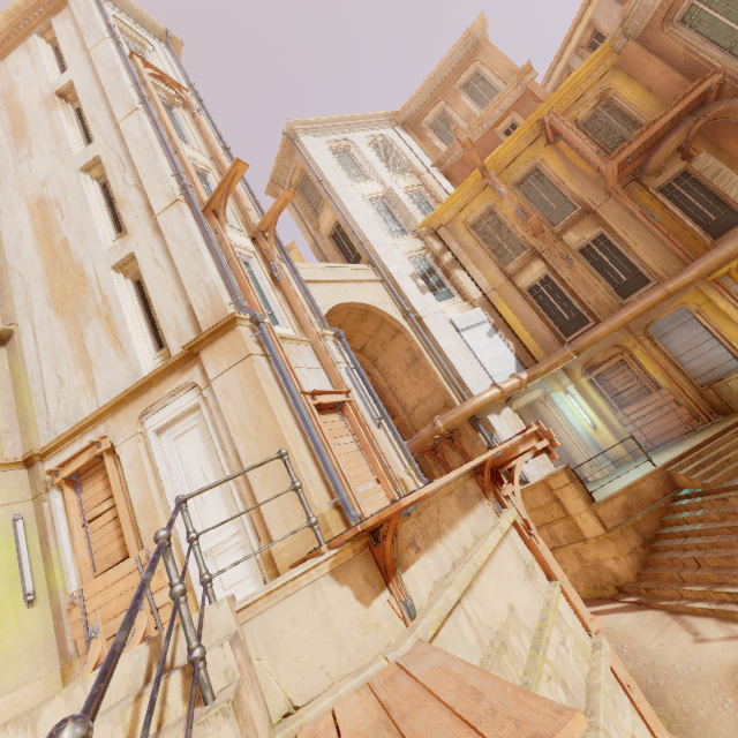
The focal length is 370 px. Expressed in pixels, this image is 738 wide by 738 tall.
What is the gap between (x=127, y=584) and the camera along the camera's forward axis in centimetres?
671

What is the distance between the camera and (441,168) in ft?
62.8

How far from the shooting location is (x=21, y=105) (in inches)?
482

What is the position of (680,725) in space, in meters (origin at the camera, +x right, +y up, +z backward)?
(4.81, -5.51, -5.70)

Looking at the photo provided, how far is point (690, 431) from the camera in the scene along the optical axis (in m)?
11.8

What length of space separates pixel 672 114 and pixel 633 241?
365 cm

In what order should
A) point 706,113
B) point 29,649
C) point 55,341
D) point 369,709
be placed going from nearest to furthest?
1. point 369,709
2. point 29,649
3. point 55,341
4. point 706,113

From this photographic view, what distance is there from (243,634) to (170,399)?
572cm

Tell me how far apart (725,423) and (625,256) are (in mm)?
6377

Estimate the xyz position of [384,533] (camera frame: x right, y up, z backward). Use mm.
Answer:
(163, -1716, -3854)

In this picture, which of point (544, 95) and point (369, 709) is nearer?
point (369, 709)

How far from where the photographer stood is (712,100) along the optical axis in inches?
441

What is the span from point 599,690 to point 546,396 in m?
10.2

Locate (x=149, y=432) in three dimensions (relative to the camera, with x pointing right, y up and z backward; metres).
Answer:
(-4.50, -1.31, -7.55)

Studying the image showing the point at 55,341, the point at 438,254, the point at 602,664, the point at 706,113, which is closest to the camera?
the point at 602,664

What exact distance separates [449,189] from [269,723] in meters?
20.0

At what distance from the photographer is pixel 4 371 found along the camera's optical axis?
8.98 m

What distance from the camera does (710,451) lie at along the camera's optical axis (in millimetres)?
9711

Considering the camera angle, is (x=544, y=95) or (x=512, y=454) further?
(x=544, y=95)

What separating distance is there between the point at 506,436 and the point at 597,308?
232 inches

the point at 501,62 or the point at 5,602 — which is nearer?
the point at 5,602

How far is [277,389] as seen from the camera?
705cm

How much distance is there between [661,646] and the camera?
7.29 meters
